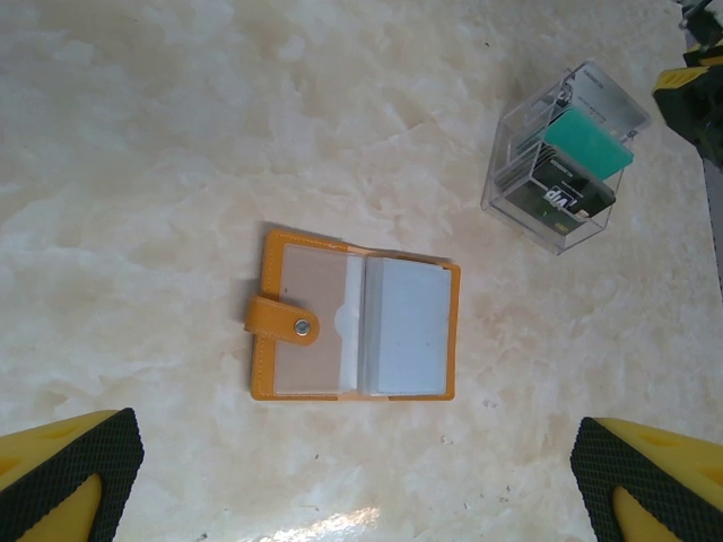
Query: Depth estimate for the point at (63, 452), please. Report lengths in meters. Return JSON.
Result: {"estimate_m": 0.072}
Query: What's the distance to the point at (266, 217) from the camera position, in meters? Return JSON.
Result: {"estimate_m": 0.286}
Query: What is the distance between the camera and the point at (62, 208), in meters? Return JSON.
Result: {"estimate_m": 0.231}
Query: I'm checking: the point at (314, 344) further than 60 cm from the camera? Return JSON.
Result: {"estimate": false}
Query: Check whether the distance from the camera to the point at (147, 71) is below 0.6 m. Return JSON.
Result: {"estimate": true}
